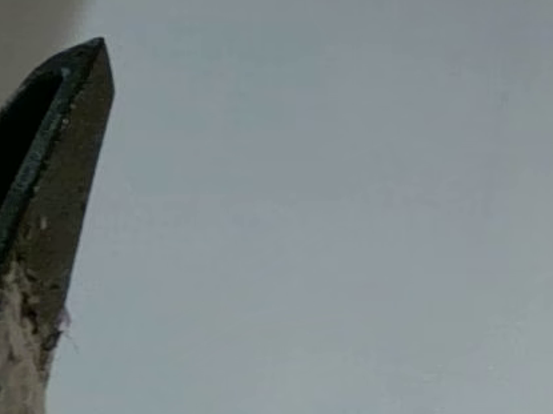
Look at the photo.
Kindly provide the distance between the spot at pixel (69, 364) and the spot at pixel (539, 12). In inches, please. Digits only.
13.1
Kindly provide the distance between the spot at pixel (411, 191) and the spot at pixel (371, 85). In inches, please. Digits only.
2.5
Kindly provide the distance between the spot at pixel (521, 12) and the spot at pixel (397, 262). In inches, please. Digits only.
6.9
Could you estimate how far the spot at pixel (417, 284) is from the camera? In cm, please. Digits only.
46.9
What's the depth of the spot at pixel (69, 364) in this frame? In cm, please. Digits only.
42.3
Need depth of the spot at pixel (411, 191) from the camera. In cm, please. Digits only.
47.8
